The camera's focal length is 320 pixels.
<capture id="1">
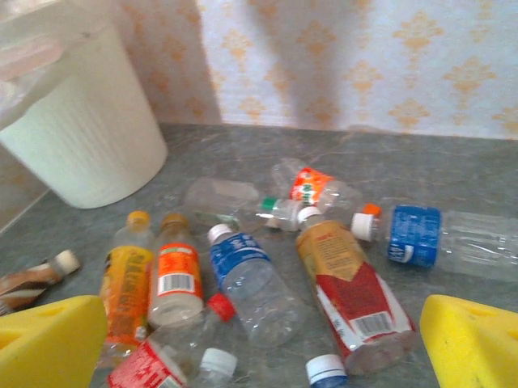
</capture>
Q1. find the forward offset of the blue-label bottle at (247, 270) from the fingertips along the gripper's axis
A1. about 19.1 cm

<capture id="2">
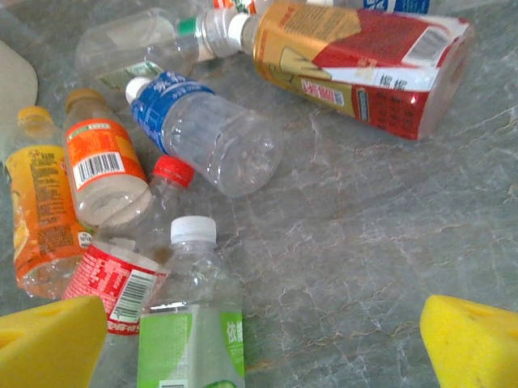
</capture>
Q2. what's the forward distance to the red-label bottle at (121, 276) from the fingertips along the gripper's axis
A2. about 9.3 cm

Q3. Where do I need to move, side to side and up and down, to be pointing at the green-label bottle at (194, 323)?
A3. left by 3.9 cm; down by 7.2 cm

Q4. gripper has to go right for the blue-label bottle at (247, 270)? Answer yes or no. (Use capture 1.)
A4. no

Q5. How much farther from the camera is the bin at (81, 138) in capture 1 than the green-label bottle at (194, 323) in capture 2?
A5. 26.7 cm

